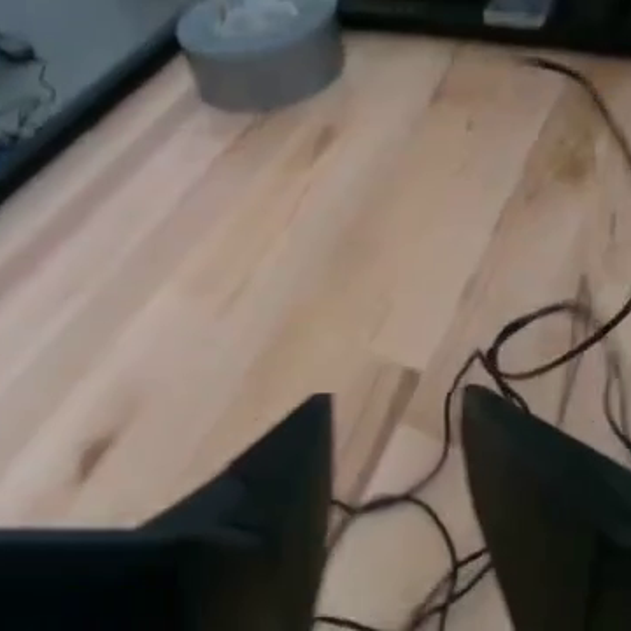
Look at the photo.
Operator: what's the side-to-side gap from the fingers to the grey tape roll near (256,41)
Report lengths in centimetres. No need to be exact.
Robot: About 8 cm to the left.
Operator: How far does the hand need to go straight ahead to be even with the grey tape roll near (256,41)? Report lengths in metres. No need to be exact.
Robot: Approx. 0.39 m.
